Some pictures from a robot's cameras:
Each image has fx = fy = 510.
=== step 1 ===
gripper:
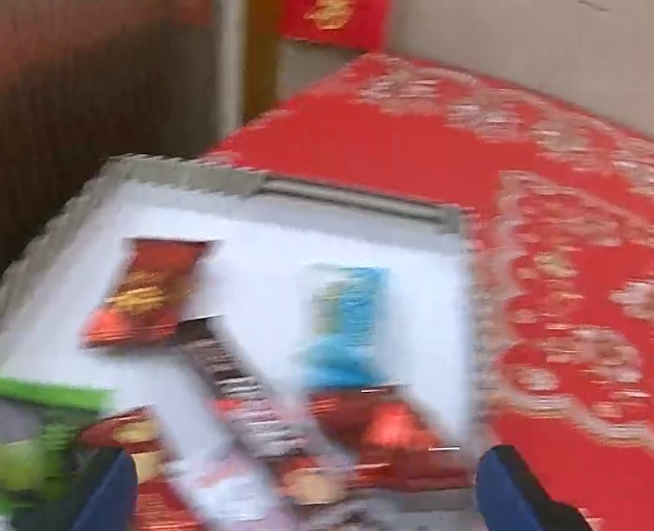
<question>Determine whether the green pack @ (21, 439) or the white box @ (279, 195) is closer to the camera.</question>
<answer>the green pack</answer>
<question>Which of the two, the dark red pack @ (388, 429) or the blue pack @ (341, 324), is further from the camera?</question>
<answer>the blue pack</answer>
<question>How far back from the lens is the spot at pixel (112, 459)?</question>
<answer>97 millimeters</answer>
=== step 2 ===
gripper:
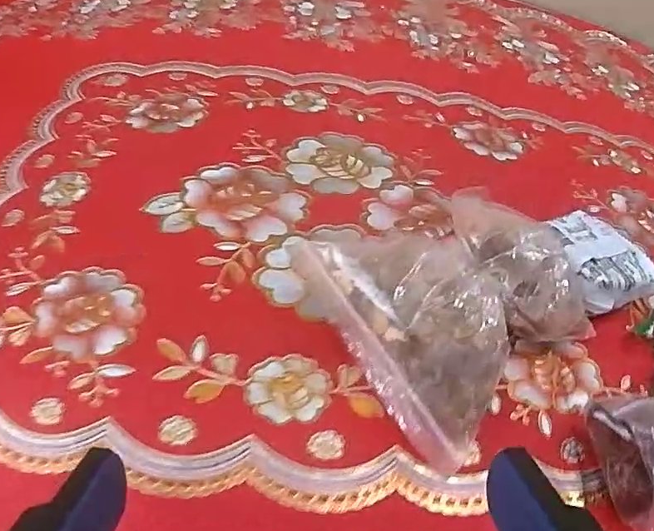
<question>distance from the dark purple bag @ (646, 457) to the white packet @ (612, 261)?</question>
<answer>106 millimeters</answer>
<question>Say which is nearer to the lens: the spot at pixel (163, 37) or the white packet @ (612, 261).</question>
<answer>the white packet @ (612, 261)</answer>
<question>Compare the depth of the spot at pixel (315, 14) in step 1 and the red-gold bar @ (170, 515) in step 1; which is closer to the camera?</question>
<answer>the red-gold bar @ (170, 515) in step 1</answer>
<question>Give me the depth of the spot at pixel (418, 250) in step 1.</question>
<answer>316 millimeters</answer>
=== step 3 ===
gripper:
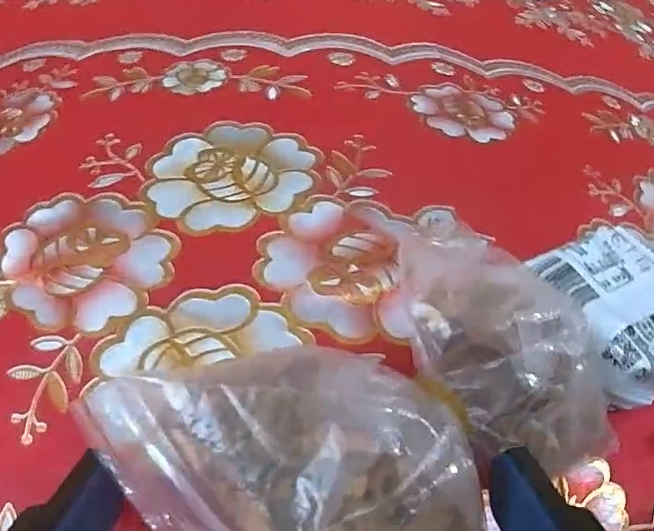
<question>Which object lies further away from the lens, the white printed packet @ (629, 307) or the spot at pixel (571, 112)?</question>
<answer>the spot at pixel (571, 112)</answer>
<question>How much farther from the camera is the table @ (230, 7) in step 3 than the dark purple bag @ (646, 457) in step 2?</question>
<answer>108 millimeters</answer>
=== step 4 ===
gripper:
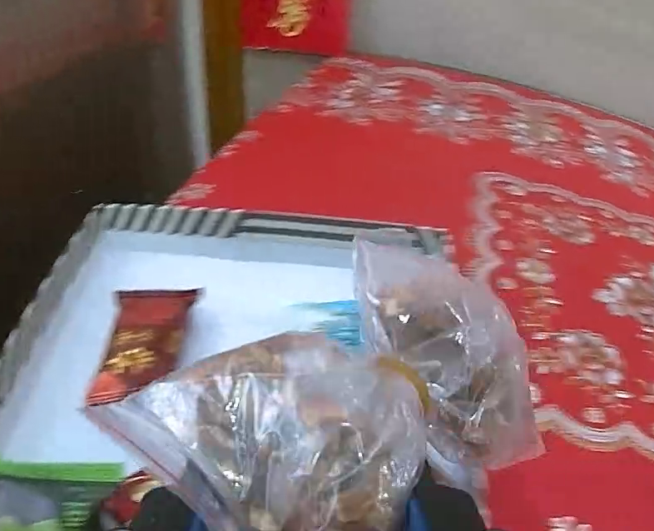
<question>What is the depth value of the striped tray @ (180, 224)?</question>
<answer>314 millimeters</answer>
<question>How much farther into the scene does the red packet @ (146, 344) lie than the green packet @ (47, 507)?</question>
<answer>85 millimeters</answer>
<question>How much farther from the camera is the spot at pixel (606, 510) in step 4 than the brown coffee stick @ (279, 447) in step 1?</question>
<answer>34 millimeters</answer>
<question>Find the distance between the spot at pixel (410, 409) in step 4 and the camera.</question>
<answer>101 millimeters</answer>
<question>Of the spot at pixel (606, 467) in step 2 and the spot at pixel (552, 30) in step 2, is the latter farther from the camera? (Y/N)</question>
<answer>Y</answer>
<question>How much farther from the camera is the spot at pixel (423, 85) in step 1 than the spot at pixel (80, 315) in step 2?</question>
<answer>418 millimeters</answer>
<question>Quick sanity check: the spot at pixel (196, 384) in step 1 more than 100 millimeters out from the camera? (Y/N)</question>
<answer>Y</answer>
